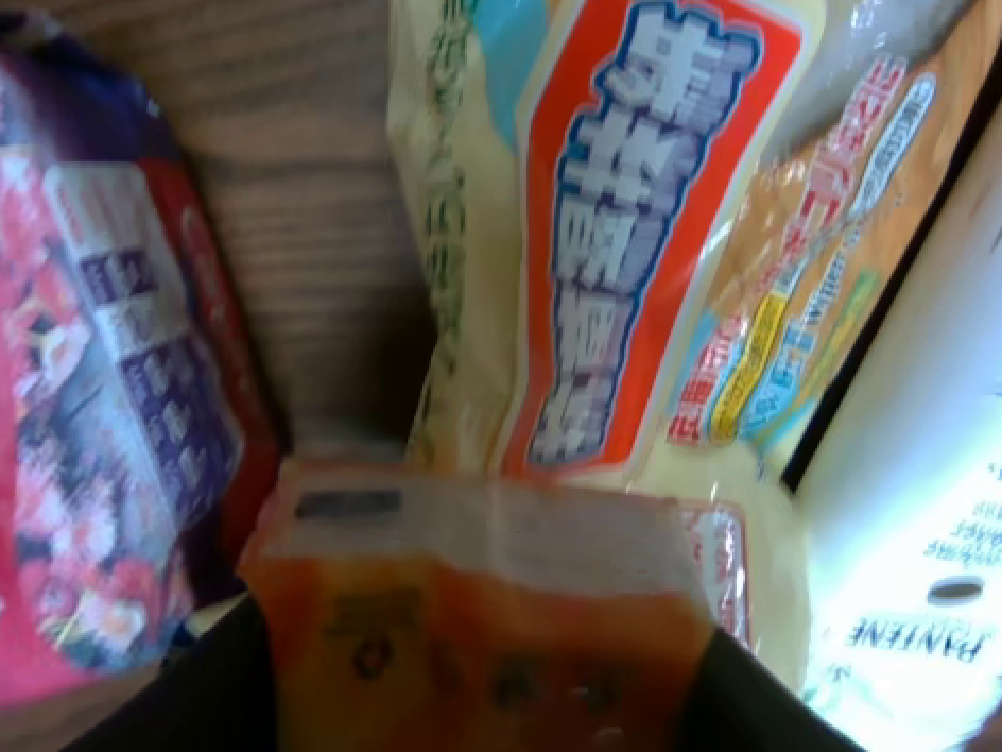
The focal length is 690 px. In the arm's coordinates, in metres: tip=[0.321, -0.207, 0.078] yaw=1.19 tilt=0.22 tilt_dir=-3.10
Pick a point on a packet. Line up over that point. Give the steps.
Packet: at (20, 423)
Going straight down, the gripper lands at: (447, 615)
Error right in the picture ~ -0.080 m
Error up in the picture ~ 0.015 m
Picture right, in the arm's axes = (cos(yaw), sin(yaw)) = (cos(1.19), sin(1.19)) = (0.372, 0.928)
Picture up, in the arm's axes = (-sin(yaw), cos(yaw)) = (-0.928, 0.372)
Move = error right * picture right + error up * picture up = -0.080 * (0.372, 0.928) + 0.015 * (-0.928, 0.372) = (-0.044, -0.069) m
New position = tip + move = (0.321, -0.207) + (-0.044, -0.069) = (0.277, -0.276) m
Length of the move = sqrt((-0.044)**2 + (-0.069)**2) = 0.082 m
Lined up before moving (within 0.02 m)? 0.082 >= 0.02, so no
